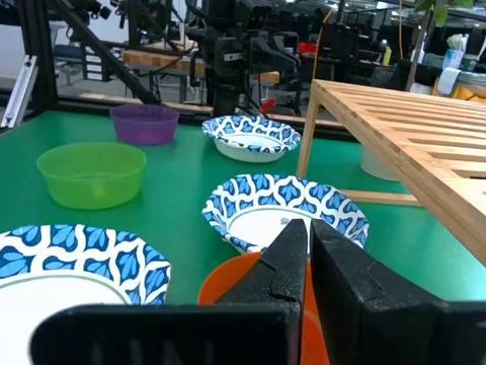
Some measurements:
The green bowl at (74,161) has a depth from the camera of 42.8 cm.
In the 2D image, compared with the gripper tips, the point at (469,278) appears lower.
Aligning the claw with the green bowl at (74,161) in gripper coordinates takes 28.8 cm left and 6.7 cm down.
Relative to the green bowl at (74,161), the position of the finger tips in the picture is lower.
